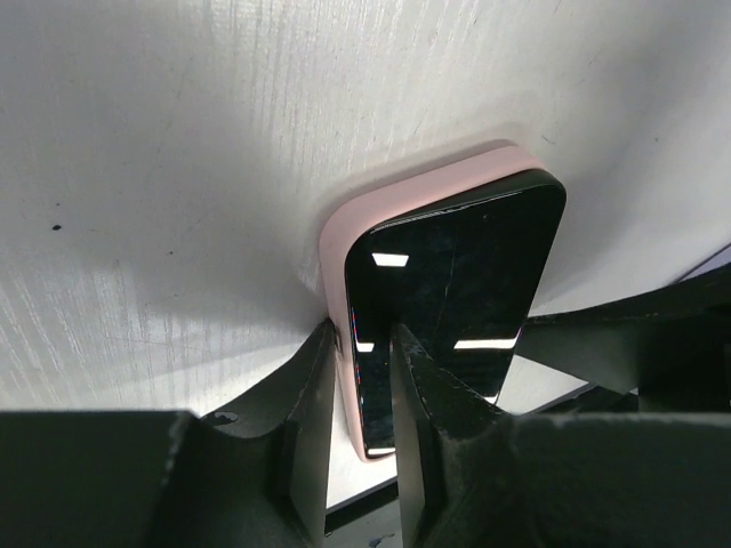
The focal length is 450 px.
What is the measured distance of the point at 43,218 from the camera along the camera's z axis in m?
0.084

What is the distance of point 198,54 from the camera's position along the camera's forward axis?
7.9cm

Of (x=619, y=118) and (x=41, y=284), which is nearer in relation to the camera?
(x=41, y=284)

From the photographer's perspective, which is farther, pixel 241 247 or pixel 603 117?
pixel 603 117

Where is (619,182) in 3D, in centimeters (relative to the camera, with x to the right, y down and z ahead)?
(10.5, -4.1, 18.5)

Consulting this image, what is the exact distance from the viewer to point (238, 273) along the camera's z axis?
116 millimetres

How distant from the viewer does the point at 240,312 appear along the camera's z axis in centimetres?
12.5

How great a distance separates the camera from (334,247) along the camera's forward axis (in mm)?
118

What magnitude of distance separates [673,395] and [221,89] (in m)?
0.205

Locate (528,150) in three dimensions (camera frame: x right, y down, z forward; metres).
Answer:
(0.051, -0.042, 0.141)

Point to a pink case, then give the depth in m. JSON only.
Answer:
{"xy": [338, 235], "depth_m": 0.116}

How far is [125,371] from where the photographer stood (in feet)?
0.387

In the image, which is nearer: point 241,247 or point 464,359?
point 241,247

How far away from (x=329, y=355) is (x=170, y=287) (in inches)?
1.65

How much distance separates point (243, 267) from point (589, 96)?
0.389 feet

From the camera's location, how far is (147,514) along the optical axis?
1.15 inches

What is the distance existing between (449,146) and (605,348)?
0.121 meters

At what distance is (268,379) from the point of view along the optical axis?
96mm
